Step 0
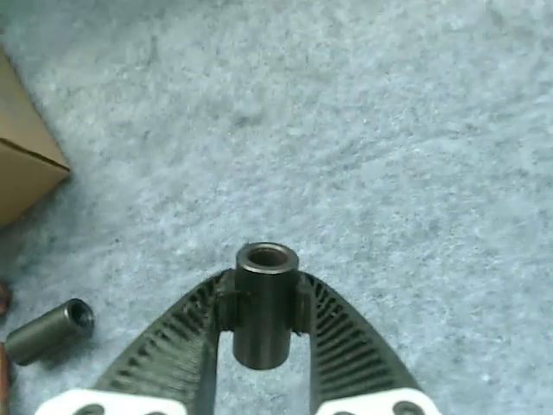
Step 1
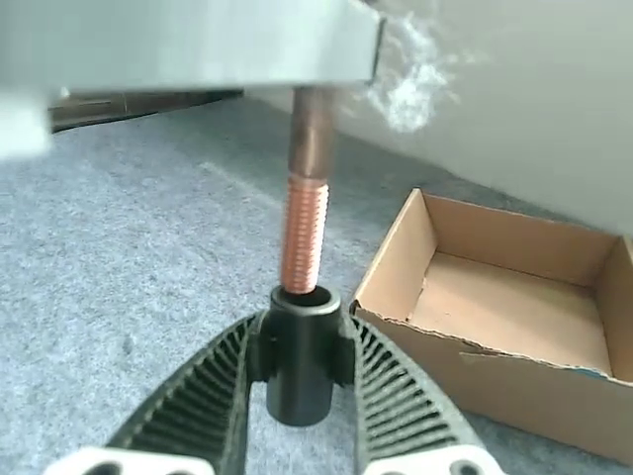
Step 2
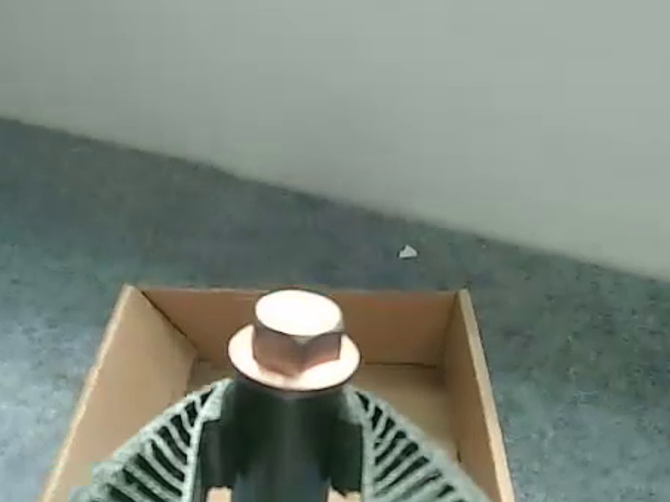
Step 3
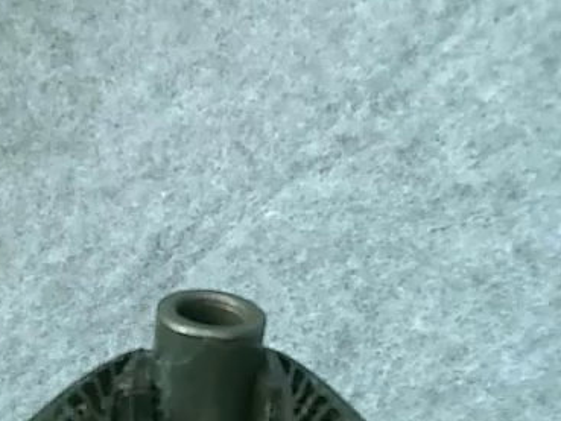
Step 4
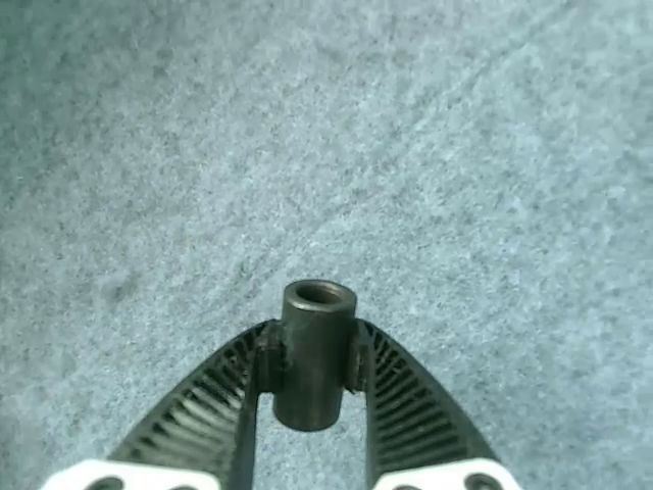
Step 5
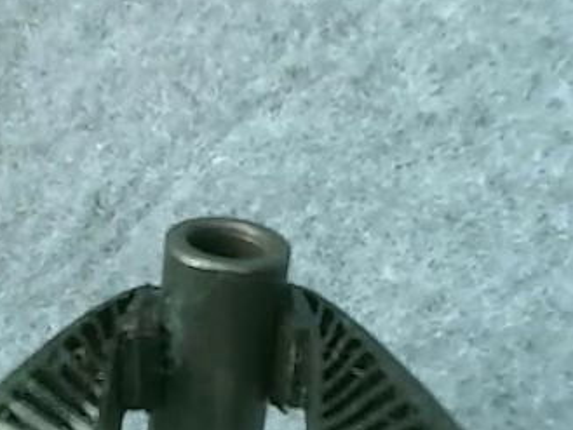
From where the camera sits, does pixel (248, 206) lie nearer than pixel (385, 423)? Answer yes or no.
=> No
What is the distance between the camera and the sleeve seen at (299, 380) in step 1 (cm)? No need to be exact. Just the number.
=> 11
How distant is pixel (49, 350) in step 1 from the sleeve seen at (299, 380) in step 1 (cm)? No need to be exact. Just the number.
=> 22
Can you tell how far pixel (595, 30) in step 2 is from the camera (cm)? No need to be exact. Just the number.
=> 32
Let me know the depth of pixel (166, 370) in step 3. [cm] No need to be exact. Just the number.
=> 10
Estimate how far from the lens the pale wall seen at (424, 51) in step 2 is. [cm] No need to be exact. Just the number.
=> 36
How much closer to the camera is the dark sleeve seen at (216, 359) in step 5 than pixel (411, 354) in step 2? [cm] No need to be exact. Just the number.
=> 21
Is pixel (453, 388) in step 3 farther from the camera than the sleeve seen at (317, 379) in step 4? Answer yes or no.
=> Yes
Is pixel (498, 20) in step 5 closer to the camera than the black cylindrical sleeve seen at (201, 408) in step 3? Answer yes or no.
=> No
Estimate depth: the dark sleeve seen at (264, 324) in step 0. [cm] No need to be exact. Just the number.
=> 11
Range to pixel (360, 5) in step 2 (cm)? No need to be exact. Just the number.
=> 36
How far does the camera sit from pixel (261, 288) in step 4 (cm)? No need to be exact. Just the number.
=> 18
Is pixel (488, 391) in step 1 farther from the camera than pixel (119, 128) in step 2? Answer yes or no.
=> No
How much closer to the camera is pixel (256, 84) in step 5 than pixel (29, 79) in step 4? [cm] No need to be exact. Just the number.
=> 4
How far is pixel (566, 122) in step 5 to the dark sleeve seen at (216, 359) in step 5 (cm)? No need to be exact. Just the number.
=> 9
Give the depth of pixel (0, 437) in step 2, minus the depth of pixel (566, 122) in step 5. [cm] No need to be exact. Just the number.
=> 14
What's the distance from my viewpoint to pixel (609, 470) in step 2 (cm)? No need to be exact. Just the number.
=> 28
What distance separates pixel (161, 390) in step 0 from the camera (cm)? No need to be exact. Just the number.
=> 8
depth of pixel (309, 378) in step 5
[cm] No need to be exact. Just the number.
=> 10
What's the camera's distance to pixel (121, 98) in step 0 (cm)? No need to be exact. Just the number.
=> 21
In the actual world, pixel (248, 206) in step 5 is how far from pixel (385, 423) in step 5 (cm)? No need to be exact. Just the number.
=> 8
